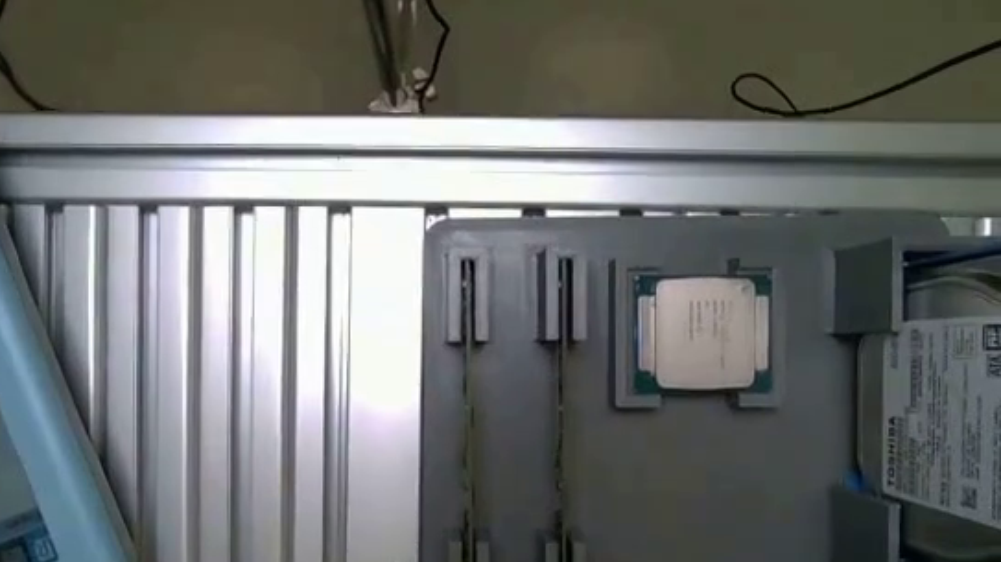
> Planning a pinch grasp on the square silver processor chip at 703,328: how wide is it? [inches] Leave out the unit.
1.9
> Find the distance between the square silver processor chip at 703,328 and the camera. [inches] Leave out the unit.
10.8
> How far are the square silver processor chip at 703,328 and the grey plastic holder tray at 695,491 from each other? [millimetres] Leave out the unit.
65
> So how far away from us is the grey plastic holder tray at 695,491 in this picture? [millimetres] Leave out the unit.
287
